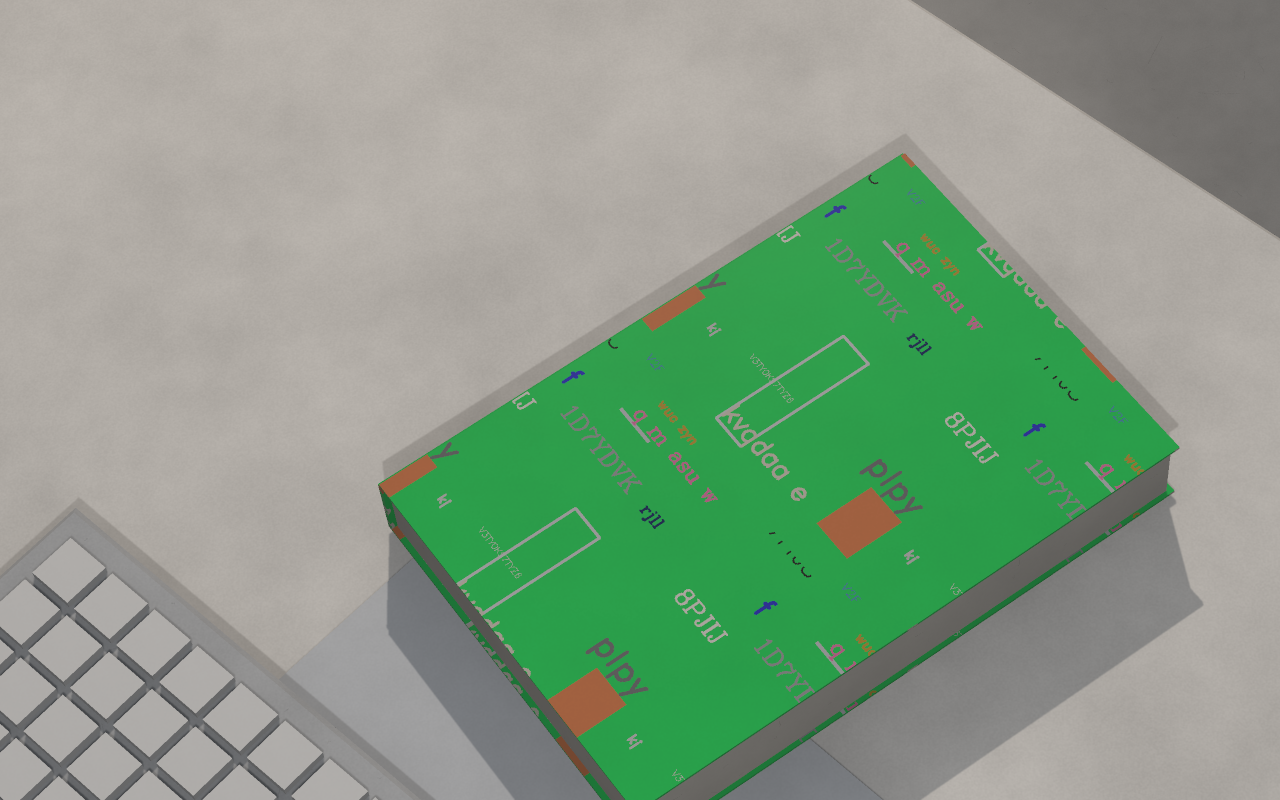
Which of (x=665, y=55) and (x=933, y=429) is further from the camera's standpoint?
(x=665, y=55)

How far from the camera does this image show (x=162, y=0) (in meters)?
1.240

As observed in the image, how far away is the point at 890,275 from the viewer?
1.128m

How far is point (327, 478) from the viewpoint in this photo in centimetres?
113.7

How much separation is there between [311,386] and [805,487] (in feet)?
0.559

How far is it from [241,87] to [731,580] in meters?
0.268

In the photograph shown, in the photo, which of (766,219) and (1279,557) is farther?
(766,219)

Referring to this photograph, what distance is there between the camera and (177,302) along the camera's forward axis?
117.5cm

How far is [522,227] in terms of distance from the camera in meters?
1.181

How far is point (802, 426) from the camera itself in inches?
43.37

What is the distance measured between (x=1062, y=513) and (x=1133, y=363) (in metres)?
0.080

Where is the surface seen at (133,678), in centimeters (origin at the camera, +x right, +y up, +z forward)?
(-15.2, -8.3, 108.4)

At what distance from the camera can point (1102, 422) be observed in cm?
109.5

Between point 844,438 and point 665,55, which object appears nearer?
point 844,438

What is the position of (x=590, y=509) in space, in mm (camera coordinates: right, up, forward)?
(-15, -33, 1091)

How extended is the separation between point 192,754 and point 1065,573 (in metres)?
0.269

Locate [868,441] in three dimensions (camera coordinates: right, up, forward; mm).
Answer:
(69, -13, 1097)

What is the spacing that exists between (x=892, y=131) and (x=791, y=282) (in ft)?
0.291

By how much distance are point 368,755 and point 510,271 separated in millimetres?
183

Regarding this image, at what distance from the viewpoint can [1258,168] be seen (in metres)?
2.093

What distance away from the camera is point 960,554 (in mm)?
1075
